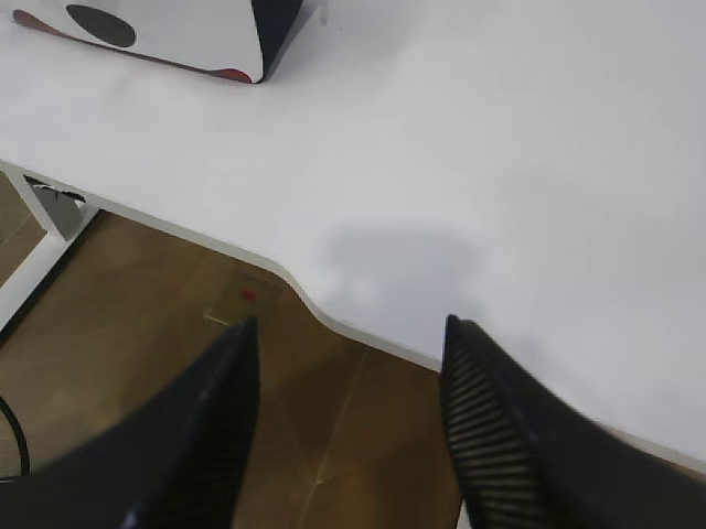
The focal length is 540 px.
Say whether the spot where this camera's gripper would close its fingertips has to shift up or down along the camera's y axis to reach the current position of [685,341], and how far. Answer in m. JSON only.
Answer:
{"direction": "down", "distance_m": 0.035}

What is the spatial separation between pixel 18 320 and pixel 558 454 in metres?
1.36

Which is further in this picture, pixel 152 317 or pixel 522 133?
pixel 152 317

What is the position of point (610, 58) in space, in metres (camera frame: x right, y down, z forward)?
(0.231, -0.168, 0.495)

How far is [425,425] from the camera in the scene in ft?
3.77

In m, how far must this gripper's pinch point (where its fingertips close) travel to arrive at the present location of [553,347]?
0.25

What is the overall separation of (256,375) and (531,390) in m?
0.06

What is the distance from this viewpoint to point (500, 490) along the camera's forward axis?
0.09 metres

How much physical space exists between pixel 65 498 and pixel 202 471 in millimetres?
23

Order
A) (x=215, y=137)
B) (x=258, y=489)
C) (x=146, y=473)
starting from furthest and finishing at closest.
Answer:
1. (x=258, y=489)
2. (x=215, y=137)
3. (x=146, y=473)

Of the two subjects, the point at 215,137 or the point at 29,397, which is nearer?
the point at 215,137

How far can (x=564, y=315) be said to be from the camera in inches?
13.64

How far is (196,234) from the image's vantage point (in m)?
0.36

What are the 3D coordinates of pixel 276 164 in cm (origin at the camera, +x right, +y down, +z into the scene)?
(-5.8, -5.9, 39.9)

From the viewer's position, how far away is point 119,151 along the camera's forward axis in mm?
394

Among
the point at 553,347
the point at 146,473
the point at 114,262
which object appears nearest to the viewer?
the point at 146,473

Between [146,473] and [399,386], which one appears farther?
[399,386]

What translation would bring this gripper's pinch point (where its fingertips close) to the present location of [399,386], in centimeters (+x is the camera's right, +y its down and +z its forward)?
(9.9, 28.8, 107.2)

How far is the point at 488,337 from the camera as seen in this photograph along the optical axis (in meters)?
0.11

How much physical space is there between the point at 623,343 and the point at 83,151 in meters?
0.39

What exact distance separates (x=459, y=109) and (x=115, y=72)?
27.8 cm

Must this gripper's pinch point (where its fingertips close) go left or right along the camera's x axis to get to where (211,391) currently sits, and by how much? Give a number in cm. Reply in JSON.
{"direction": "left", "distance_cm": 2.2}

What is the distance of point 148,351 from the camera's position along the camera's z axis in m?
1.18

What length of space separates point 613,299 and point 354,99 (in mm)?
245

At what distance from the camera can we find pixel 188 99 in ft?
1.40

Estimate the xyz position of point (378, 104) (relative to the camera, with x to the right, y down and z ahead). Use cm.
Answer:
(1.9, -11.4, 44.1)

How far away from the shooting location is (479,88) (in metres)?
0.46
